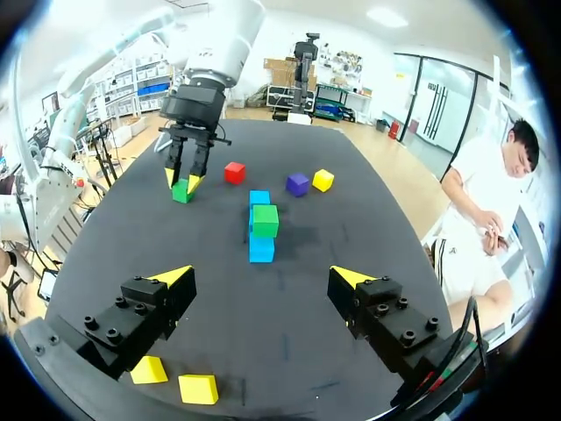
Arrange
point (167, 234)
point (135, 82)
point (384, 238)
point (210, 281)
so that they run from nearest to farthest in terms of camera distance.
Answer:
point (210, 281)
point (167, 234)
point (384, 238)
point (135, 82)

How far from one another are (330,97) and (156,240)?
15.139 ft

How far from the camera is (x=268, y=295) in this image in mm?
204

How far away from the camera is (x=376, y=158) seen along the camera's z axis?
8.059 ft

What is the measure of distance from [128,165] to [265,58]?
11.238 feet

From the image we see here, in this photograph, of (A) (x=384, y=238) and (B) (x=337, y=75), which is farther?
(B) (x=337, y=75)

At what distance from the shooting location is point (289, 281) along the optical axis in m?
0.221

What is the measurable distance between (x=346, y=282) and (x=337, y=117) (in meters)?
4.412

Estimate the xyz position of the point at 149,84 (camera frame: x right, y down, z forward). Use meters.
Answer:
(-2.928, -2.946, 3.158)

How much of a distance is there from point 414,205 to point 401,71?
4.004 meters

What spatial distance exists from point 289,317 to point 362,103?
5.174 meters

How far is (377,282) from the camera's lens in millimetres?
68

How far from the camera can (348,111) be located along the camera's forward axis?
3.821m

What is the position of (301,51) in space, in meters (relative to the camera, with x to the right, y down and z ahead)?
(0.432, -2.000, 1.789)

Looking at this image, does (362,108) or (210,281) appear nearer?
(210,281)

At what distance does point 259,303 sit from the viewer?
19.5cm

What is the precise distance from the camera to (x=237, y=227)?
0.916 feet

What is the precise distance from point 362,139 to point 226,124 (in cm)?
324.3

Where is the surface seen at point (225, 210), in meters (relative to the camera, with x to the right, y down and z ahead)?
(-0.071, 0.010, 0.304)

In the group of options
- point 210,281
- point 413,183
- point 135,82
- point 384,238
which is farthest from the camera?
point 135,82

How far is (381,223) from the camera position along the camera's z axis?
1.026ft

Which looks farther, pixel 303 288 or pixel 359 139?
pixel 359 139

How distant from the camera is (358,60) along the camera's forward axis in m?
3.179
